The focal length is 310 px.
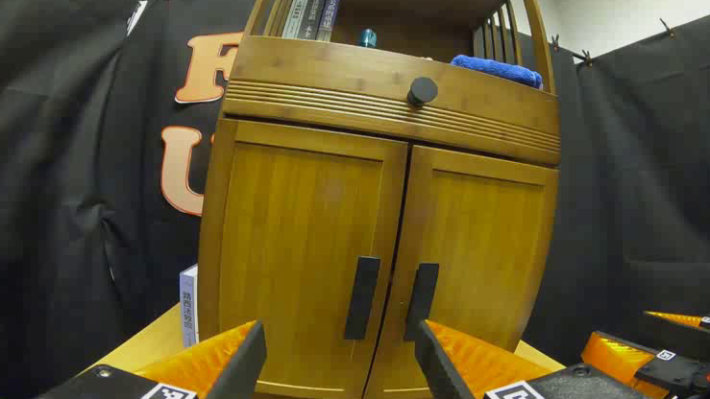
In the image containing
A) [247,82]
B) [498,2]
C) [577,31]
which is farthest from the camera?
[577,31]

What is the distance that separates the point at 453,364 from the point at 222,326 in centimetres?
43.4

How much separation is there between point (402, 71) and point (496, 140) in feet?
0.632

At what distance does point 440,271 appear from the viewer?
0.447m

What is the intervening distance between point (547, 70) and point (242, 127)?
0.556 m

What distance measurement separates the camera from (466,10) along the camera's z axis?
698 mm

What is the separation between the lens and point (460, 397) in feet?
0.264

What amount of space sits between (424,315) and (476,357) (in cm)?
33.6

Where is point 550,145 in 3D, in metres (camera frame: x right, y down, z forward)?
(0.338, -0.099, 0.447)

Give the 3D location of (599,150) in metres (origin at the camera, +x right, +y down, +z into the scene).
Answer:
(1.015, -0.203, 0.959)

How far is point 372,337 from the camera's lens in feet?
1.469

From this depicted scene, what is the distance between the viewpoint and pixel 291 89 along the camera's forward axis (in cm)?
41.6

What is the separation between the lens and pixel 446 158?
43.2cm

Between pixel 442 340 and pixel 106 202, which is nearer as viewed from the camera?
pixel 442 340

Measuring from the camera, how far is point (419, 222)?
43.8 cm

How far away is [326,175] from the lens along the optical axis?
1.392 feet

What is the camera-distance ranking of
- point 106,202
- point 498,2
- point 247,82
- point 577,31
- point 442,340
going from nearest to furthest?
1. point 442,340
2. point 247,82
3. point 498,2
4. point 106,202
5. point 577,31

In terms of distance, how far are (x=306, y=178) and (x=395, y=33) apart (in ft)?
2.302

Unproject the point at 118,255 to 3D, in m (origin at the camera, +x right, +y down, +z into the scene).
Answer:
(-0.892, 0.267, 0.903)

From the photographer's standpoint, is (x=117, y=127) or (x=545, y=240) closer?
(x=545, y=240)

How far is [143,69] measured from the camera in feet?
2.867

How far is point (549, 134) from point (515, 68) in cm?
15.7

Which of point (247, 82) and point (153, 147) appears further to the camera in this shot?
point (153, 147)
